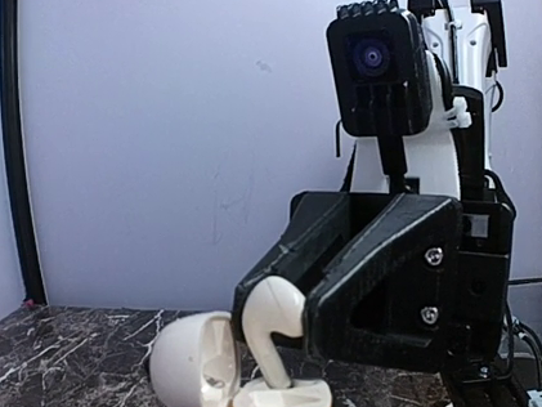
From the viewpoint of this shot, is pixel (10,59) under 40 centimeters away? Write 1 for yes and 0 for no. 0
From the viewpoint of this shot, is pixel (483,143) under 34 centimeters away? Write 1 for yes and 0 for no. 1
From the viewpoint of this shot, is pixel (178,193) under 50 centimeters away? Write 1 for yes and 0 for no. 0
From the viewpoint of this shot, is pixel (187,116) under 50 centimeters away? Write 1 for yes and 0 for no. 0
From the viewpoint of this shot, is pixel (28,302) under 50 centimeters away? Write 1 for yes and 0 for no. 0
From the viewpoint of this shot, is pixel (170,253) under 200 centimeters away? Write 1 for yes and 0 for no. 1
